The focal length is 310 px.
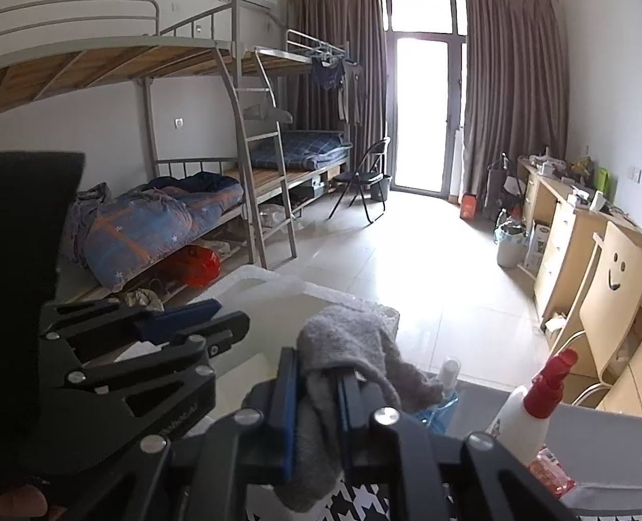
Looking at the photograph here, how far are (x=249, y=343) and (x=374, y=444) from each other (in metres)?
0.252

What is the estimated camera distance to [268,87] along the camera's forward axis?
5.475 ft

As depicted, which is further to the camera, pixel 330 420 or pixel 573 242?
pixel 573 242

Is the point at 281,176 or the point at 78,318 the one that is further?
the point at 281,176

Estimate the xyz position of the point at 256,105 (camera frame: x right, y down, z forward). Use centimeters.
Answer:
(-38.6, -95.6, 171.2)

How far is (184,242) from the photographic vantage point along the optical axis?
51.94 inches

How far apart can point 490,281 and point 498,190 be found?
111.5cm

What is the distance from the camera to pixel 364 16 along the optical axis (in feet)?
8.462

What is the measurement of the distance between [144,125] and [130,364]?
8.038 ft

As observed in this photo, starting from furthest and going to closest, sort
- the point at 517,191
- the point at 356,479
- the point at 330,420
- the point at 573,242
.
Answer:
the point at 517,191 → the point at 573,242 → the point at 330,420 → the point at 356,479

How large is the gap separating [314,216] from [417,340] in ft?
5.416

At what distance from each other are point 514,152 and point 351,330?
3.380m

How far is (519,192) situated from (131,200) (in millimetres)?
2758

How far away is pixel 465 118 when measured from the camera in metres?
2.745

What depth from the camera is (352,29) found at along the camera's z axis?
269.3 centimetres

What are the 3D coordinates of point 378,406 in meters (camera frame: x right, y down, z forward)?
(0.016, 0.041, 0.080)

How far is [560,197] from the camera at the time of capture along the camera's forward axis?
1290mm

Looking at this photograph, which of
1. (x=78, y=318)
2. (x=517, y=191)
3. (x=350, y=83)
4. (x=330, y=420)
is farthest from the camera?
(x=350, y=83)

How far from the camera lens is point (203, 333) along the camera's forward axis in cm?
14.7

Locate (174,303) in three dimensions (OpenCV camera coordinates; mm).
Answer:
(-830, 239, 1615)

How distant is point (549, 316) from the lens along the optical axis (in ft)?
4.380

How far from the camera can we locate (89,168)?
1596 mm

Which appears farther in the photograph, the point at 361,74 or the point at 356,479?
the point at 361,74
